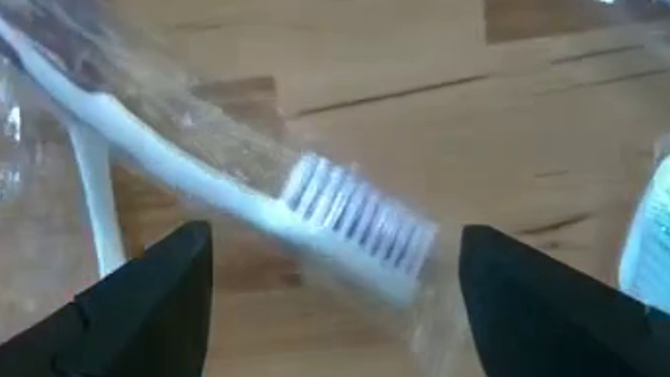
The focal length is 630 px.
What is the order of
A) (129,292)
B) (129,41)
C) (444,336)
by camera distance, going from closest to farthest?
(129,292)
(129,41)
(444,336)

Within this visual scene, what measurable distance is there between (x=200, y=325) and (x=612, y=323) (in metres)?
0.055

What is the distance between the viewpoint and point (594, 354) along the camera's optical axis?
0.068m

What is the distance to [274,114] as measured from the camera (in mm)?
118

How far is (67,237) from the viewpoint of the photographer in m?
0.122

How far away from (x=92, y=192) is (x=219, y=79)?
1.30 inches

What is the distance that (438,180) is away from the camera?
12.3 centimetres

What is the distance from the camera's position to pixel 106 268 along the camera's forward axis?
0.122 metres

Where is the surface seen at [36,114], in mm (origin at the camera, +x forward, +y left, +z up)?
(114, 57, 14)

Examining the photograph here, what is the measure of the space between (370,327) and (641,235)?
55 mm

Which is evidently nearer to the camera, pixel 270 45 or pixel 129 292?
pixel 129 292

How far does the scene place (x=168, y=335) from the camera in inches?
3.06

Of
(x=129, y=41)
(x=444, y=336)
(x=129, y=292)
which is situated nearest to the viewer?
(x=129, y=292)

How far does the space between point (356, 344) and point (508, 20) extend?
70mm

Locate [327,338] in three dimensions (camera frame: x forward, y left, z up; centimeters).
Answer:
(13.2, 0.2, -3.1)

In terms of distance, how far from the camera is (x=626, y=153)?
0.406 feet

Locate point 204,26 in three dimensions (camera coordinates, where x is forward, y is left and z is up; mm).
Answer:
(112, 24, 30)

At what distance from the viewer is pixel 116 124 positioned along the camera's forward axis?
0.373ft

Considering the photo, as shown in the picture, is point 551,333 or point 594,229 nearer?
point 551,333

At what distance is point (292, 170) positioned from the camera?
0.121 metres

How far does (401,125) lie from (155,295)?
62 millimetres

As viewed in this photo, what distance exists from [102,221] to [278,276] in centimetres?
3.6
